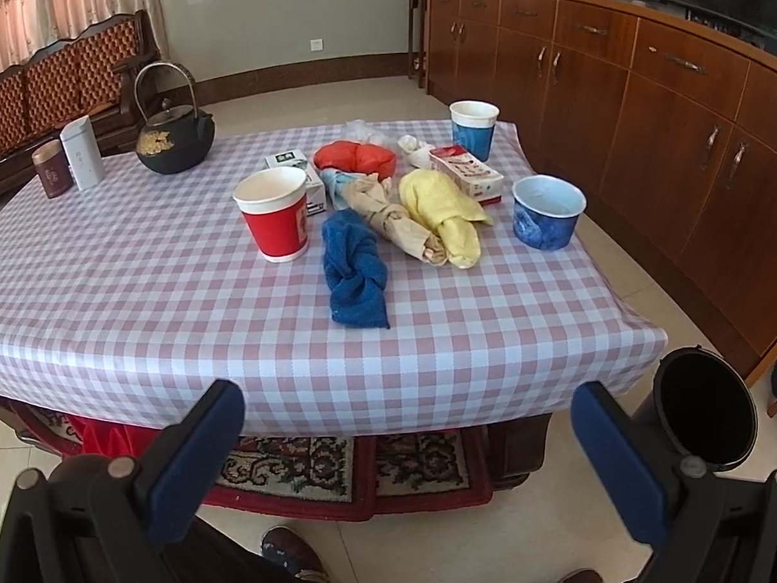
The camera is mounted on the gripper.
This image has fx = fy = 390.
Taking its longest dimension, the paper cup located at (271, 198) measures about 9.5 centimeters.
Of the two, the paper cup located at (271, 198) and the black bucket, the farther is the black bucket.
